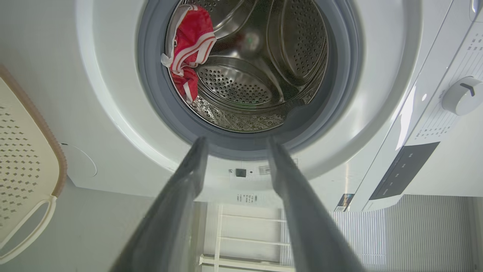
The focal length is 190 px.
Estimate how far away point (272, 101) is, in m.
0.745
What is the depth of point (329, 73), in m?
0.290
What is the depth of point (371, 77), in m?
0.279
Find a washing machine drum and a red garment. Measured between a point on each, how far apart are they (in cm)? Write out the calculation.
Washing machine drum: at (277, 73), depth ~ 67.2 cm
Red garment: at (188, 50), depth ~ 39.5 cm
Offset across the image ~ 24.7 cm
Depth offset = 67.2 - 39.5 = 27.7 cm
Distance = sqrt(offset across the image**2 + depth offset**2) = sqrt(24.7**2 + 27.7**2) = 37.1 cm
